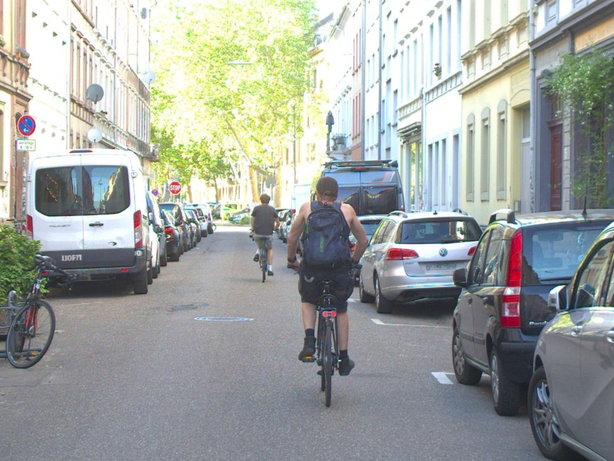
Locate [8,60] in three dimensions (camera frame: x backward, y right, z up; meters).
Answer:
(-40.46, -7.29, 4.12)

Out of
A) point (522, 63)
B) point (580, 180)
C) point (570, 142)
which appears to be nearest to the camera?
point (580, 180)

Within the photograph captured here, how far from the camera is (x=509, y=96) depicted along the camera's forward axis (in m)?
38.7

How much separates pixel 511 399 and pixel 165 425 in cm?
283

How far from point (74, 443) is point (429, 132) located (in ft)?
151

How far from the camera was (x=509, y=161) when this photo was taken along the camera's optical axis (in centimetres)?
3873

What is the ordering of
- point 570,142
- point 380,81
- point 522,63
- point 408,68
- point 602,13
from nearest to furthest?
point 602,13, point 570,142, point 522,63, point 408,68, point 380,81

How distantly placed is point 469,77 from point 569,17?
49.8 feet

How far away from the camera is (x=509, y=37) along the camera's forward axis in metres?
38.0

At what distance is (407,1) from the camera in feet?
211

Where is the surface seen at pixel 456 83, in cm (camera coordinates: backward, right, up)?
(-4875, 436, 426)

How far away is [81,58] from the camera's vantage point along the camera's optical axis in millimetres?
57101

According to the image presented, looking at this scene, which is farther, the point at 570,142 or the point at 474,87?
the point at 474,87

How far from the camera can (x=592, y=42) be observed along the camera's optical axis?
95.1 ft

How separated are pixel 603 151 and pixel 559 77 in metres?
3.90

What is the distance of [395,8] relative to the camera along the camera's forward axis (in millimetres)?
72311

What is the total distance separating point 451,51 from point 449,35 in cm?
52

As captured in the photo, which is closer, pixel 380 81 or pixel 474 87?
pixel 474 87

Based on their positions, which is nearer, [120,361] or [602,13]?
[120,361]

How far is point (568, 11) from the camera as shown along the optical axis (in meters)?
31.5

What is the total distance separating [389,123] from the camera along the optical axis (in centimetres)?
7516

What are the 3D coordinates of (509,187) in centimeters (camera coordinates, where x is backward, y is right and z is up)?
(-3856, 465, 98)

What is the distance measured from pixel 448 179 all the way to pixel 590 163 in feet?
74.3
